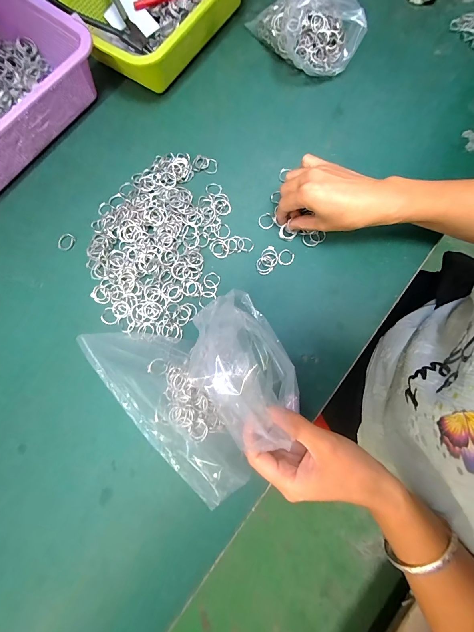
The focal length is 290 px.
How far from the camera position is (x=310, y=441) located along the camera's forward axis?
24.3 centimetres

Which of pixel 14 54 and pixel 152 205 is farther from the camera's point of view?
pixel 14 54

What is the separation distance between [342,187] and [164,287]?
0.754 ft

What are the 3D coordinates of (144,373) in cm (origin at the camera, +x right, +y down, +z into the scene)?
(-9.9, 6.0, 32.4)

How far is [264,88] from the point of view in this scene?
421 mm

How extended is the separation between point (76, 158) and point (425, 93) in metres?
0.519

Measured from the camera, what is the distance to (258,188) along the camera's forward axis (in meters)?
0.387

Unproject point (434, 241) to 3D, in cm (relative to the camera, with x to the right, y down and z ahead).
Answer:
(24.2, -9.3, 34.4)

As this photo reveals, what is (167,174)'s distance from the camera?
385 mm

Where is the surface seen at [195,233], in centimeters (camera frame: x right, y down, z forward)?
(-5.3, -10.9, 37.4)

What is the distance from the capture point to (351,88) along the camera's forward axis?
15.79 inches

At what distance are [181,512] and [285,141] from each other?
0.483m

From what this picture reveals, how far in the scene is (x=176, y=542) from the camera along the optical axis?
321 millimetres

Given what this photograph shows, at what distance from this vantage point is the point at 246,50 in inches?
16.94

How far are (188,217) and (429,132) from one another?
0.356 m

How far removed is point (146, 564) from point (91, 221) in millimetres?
400

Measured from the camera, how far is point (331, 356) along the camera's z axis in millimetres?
341

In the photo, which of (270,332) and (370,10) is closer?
(270,332)

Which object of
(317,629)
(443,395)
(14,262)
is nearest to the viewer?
(443,395)

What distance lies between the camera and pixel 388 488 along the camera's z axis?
9.61 inches

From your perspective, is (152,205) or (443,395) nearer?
(443,395)

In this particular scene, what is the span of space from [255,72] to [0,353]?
0.530 m

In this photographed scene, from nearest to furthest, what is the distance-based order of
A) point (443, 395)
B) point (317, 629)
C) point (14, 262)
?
1. point (443, 395)
2. point (14, 262)
3. point (317, 629)
